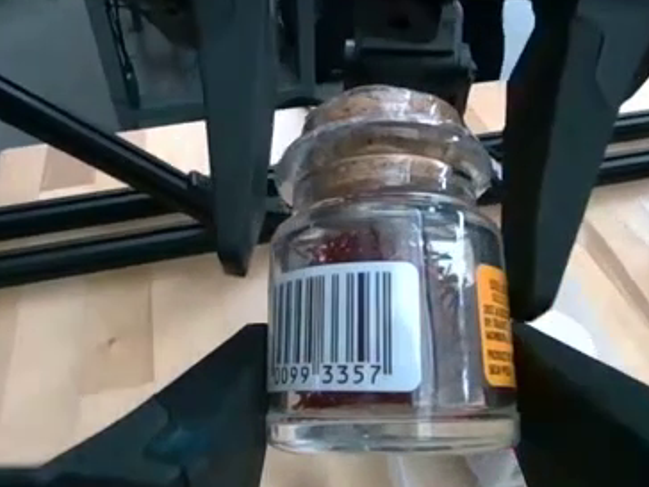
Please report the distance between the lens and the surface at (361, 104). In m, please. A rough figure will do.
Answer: about 0.10 metres
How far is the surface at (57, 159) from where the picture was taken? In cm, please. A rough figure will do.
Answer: about 54 centimetres
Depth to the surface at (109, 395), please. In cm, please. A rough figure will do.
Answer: about 36 centimetres
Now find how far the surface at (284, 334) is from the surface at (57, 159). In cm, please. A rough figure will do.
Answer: about 53 centimetres
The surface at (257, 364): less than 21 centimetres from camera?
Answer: yes
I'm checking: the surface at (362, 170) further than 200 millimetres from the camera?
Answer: no
